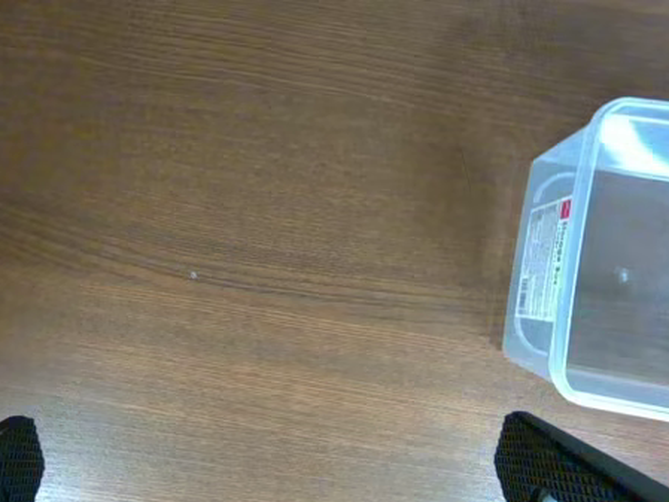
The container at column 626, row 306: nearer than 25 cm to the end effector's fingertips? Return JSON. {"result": false}
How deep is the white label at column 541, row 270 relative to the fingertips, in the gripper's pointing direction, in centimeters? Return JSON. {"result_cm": 21.7}
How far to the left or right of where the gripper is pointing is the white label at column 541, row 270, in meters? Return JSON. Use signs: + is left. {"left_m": -0.179}
